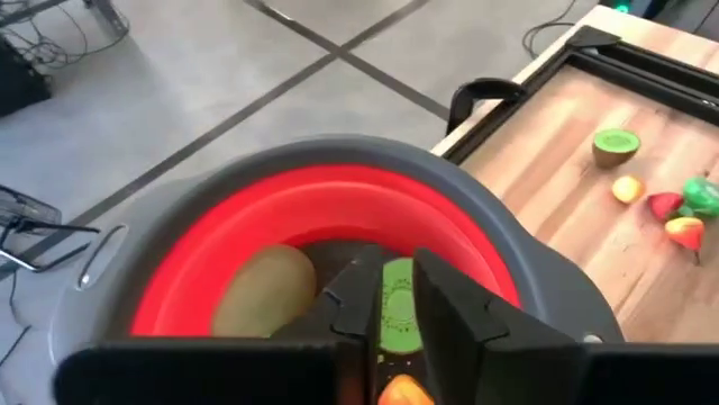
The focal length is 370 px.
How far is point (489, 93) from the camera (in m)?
0.51
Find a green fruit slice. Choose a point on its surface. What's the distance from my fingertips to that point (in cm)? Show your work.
Where the fingertips would meet: at (395, 269), depth ≈ 11.0 cm
Green fruit slice: at (400, 341), depth ≈ 18.5 cm
Ahead = object depth − fingertip depth = 18.5 − 11.0 = 7.5 cm
Right of the fingertips ≈ 1.0 cm
Down from the fingertips ≈ 5.0 cm
Straight-line distance = √(ahead² + right² + down²) = √(7.5² + 1.0² + 5.0²) = 9.1 cm
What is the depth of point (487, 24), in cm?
215.3
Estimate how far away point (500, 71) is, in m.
1.91
